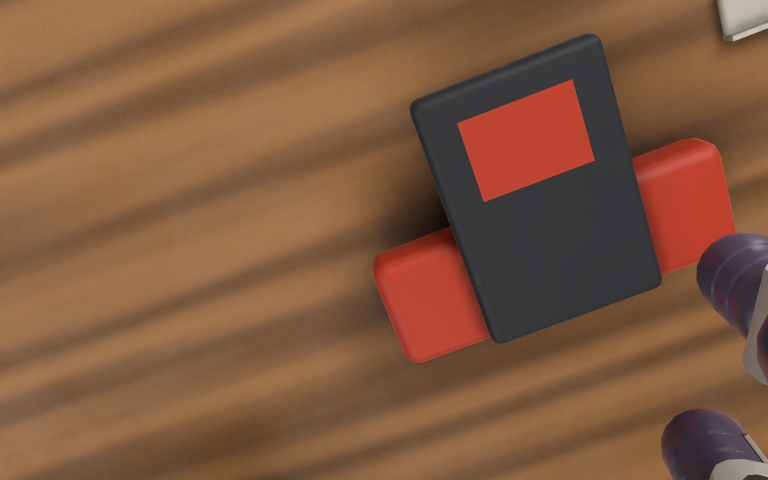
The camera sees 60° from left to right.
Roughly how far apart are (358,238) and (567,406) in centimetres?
16.7

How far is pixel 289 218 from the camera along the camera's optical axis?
14.21 inches

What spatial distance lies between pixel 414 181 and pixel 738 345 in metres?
0.222

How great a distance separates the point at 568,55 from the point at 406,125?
9.1 cm

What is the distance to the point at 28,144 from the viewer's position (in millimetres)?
341

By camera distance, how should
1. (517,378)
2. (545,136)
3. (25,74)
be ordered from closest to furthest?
1. (545,136)
2. (25,74)
3. (517,378)

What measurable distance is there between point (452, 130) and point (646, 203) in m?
0.105

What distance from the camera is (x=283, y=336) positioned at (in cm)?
38.2

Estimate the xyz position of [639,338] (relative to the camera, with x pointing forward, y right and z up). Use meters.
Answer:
(0.396, 0.151, -0.058)

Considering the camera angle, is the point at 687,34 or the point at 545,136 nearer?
the point at 545,136

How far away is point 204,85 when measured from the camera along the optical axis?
337 mm

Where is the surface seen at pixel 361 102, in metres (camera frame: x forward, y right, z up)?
(0.344, -0.012, 0.071)

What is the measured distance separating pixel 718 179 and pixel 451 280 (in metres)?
0.138

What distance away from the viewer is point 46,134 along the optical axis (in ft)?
1.115

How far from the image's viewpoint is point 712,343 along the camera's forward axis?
400mm

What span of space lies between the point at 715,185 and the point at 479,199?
11.7 cm

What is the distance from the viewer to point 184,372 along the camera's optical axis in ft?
1.266

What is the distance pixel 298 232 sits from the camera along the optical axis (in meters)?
0.364

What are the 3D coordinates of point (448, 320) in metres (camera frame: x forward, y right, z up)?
(0.339, 0.033, -0.041)

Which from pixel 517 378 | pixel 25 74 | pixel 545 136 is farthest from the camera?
pixel 517 378

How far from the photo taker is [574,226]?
1.045ft

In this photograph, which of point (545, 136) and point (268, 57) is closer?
point (545, 136)

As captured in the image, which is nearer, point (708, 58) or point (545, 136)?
point (545, 136)
